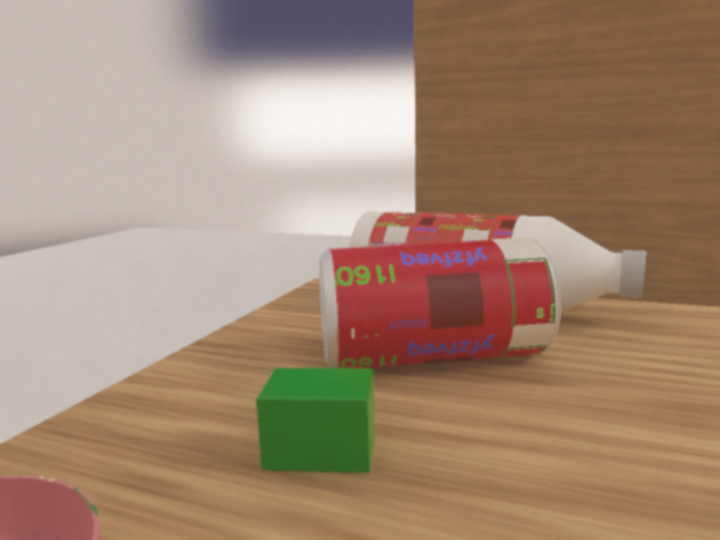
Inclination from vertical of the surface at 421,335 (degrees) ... 13
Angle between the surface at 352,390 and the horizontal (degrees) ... 1
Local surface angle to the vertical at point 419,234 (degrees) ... 44
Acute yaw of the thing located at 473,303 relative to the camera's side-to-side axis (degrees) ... 7
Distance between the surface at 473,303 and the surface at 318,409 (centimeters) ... 11
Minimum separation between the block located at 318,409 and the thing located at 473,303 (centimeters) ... 4
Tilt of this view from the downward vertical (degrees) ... 77
